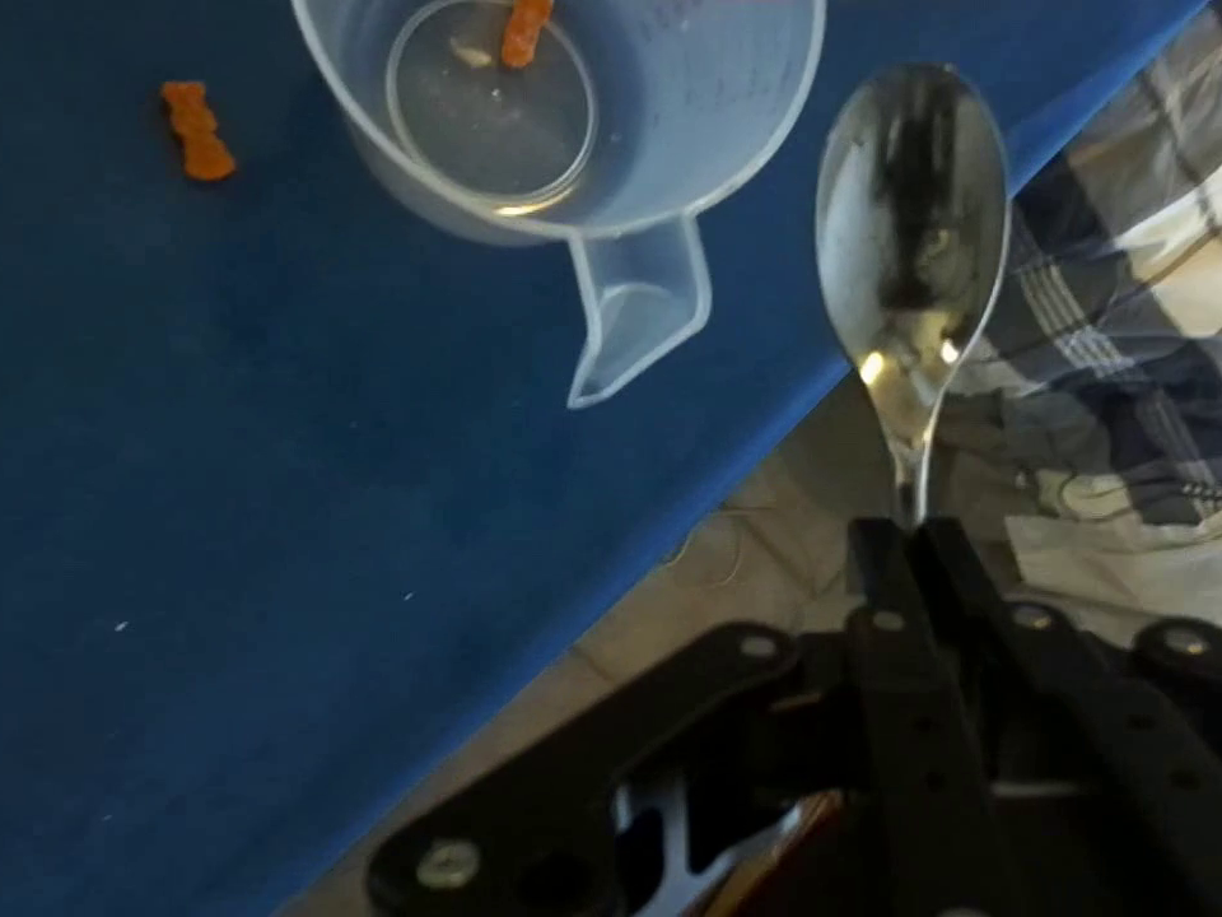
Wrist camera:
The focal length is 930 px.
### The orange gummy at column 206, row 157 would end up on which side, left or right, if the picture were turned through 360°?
left

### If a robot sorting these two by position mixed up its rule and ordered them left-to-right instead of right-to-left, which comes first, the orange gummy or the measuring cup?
the orange gummy

